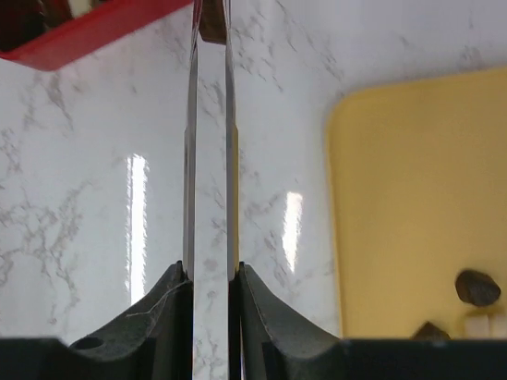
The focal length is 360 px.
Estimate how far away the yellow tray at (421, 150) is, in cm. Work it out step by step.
Actual size ≈ 21.7 cm
Opposite edges: (419, 81), (419, 325)
Size in pixels = 325 - 81 = 244 px
Distance = focal length * actual size / size in pixels = 360 * 21.7 / 244 = 32.0 cm
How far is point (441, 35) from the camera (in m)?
0.28
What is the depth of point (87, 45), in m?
0.29
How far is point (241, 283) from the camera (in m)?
0.12
